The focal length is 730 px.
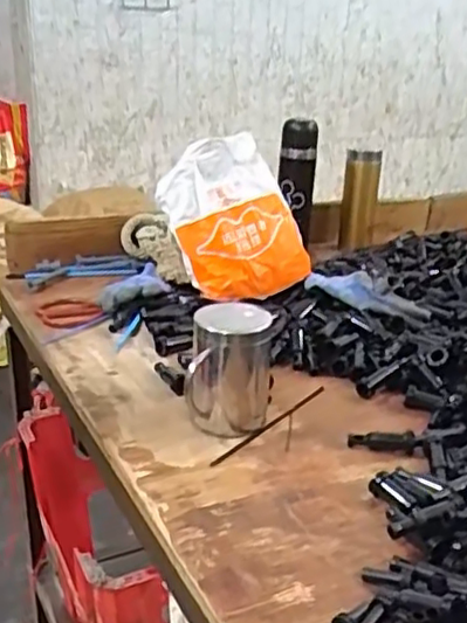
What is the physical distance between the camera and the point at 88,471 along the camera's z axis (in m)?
1.29

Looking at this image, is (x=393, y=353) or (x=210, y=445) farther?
(x=393, y=353)

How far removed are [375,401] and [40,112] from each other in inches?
76.45

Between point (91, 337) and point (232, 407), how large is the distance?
0.26 meters

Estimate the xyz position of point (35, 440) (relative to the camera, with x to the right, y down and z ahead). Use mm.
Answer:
(-296, 193, 1079)

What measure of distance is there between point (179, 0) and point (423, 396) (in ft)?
7.22

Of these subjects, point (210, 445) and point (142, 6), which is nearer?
point (210, 445)

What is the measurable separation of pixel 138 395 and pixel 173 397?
0.04m

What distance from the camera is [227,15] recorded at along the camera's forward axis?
271.0cm

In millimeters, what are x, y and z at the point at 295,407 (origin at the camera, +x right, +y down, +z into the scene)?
(69, 107, 803)

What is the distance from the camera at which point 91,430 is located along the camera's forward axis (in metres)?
0.74

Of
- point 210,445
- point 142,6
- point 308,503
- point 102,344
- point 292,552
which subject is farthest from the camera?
point 142,6

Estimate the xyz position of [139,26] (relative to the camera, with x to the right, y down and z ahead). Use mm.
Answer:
(-324, -983, 2606)

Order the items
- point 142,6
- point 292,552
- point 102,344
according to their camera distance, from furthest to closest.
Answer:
point 142,6
point 102,344
point 292,552

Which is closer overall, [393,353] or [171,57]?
[393,353]

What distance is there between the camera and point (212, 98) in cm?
282.5

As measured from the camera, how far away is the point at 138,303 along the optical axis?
1000mm

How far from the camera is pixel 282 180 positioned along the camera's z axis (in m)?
1.25

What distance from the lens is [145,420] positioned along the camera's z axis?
0.76 meters

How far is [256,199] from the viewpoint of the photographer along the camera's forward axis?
105.2cm

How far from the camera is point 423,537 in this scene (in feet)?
1.88

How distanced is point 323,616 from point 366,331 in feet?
1.57

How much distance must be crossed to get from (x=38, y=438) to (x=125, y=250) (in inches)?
12.80
